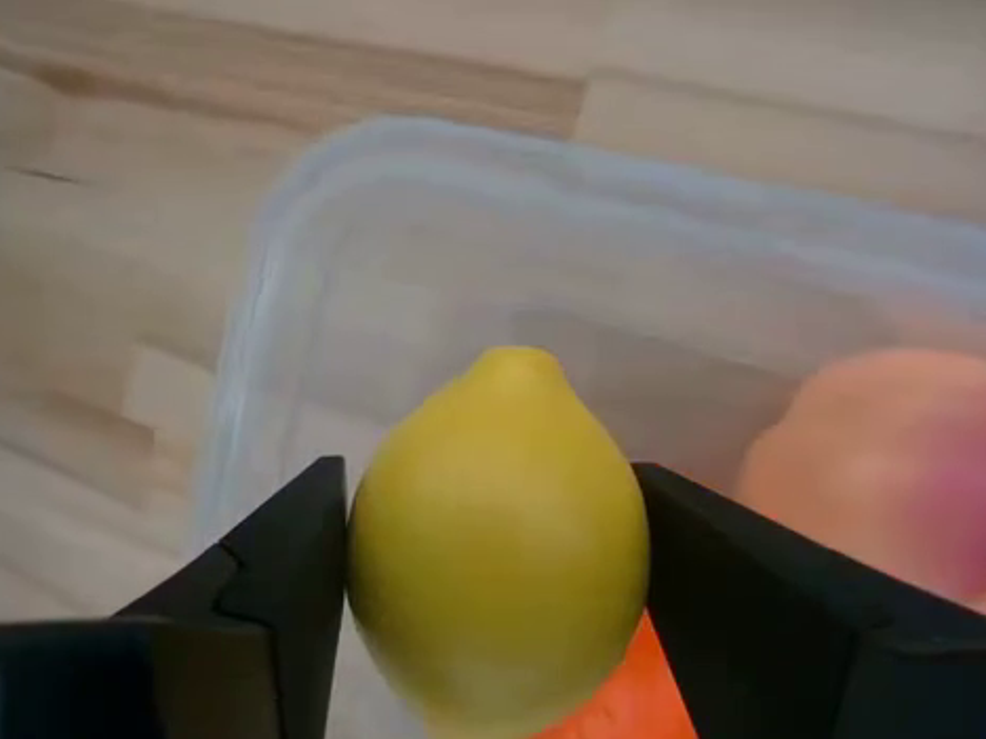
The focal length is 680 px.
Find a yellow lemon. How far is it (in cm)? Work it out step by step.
Pixel: (498, 544)
Opposite edges: (403, 424), (593, 689)
Apparent size = √((593 - 403)² + (689 - 424)²) = 326 px
Physical size ≈ 4.4 cm
Distance from the camera = focal length · physical size / apparent size = 680 · 4.4 / 326 = 9.2 cm
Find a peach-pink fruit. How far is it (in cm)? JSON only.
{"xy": [934, 481], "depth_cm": 11.2}
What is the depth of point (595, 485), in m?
0.090
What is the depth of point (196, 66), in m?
0.193
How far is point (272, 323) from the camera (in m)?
0.195
